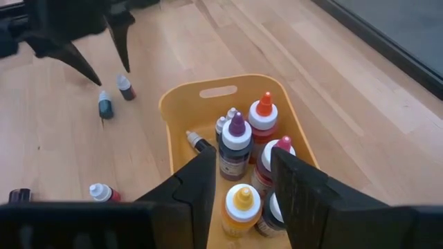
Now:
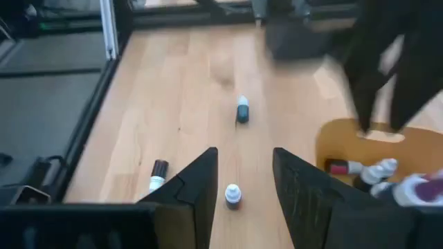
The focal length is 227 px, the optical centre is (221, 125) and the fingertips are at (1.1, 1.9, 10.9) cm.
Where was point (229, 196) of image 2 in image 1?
[93, 196]
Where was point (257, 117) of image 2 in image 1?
[123, 107]
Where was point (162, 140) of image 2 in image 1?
[18, 167]
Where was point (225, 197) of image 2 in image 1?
[93, 199]
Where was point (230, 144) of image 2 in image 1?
[100, 143]
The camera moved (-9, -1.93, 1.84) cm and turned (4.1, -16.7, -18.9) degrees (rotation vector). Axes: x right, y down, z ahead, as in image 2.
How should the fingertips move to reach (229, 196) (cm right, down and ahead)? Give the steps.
In image 1: (93, 196)
Lens distortion: small
Corrected for the turn = (93, 196) rotated by (-4.1, 16.7, 18.9) degrees = (151, 173)
Shift in x = 151 - 229 = -78 px
Pixels from centre = 151 - 221 = -70 px
Depth = (focal length * move right - pixels from centre * move ahead) / shift = (227 * (-9) - (-70) * 1.84) / (-78) = (-2043 - (-128.8)) / (-78) = -1914.2 / (-78) = 24.5 cm
Right of the camera = (x - centre x) * depth / focal length = (229 - 221) * 24.5 / 227 = 0.9 cm
Down from the camera = (y - centre y) * depth / focal length = (196 - 125) * 24.5 / 227 = 7.7 cm
From the fingertips = (right, down, depth) - fingertips = (0.9, 7.7, 24.5) - (1.1, 1.9, 10.9) = (-0.2, 5.8, 13.6) cm
Between the fingers? no
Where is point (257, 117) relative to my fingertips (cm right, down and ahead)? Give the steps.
In image 1: (123, 107)
Lens distortion: small
Corrected for the turn = (123, 107) rotated by (-4.1, 16.7, 18.9) degrees = (201, 106)
Shift in x = 201 - 257 = -56 px
Pixels from centre = 201 - 221 = -20 px
Depth = (focal length * move right - pixels from centre * move ahead) / shift = (227 * (-9) - (-20) * 1.84) / (-56) = (-2043 - (-36.8)) / (-56) = -2006.2 / (-56) = 35.8 cm
Right of the camera = (x - centre x) * depth / focal length = (257 - 221) * 35.8 / 227 = 5.7 cm
Down from the camera = (y - centre y) * depth / focal length = (117 - 125) * 35.8 / 227 = -1.3 cm
From the fingertips = (right, down, depth) - fingertips = (5.7, -1.3, 35.8) - (1.1, 1.9, 10.9) = (4.6, -3.2, 24.9) cm
Between the fingers? no
